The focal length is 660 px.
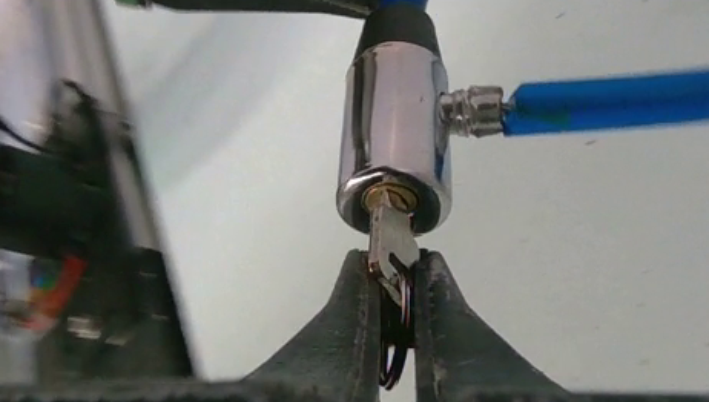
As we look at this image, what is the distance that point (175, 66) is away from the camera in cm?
46.0

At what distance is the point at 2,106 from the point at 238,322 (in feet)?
1.278

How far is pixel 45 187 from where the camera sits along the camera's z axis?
1.345 feet

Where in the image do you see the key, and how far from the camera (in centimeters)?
(389,240), 12.5 centimeters

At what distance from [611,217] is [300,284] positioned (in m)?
0.157

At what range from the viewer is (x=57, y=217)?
1.358 ft

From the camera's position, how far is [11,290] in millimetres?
493

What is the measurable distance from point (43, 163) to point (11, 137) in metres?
0.032

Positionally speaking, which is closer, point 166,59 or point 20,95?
point 166,59

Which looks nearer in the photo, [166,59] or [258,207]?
[258,207]

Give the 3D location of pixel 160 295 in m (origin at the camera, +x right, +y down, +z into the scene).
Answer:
(-0.112, 0.055, 0.394)

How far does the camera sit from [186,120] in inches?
17.09

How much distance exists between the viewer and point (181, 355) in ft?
1.217

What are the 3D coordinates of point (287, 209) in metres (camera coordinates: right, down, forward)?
(-0.035, 0.004, 0.355)

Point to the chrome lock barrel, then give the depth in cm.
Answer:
(396, 132), 13.3 cm

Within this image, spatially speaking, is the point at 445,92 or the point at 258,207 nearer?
the point at 445,92

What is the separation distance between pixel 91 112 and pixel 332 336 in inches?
16.97

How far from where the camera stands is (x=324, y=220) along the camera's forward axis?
33.6cm

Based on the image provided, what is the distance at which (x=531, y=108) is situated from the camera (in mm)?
146
